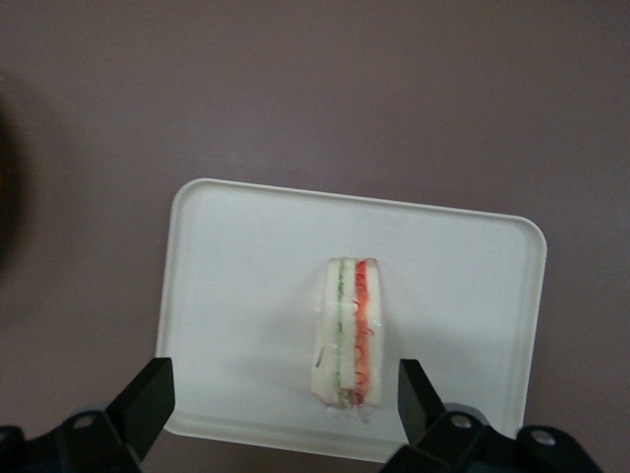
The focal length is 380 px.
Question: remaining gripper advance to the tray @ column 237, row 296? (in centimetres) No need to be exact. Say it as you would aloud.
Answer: Twenty-three centimetres.

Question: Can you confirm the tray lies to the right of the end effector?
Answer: No.

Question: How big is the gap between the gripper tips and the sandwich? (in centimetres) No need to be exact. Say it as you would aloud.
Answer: Seventeen centimetres.

